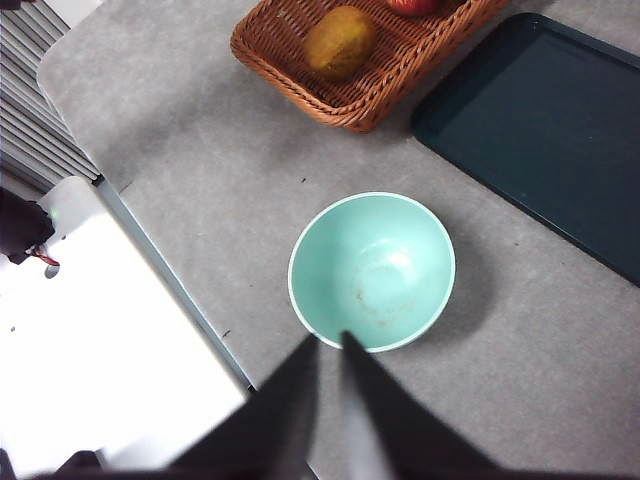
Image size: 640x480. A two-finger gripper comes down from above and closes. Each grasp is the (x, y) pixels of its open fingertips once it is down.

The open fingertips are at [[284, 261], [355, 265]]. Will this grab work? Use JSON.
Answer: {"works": true}

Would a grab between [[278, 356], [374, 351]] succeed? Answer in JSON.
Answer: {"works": false, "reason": "off_balance"}

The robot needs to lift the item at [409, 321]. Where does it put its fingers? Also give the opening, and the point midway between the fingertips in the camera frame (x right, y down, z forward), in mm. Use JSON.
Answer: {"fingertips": [[357, 189], [371, 276]], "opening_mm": 80, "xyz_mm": [29, -6, 364]}

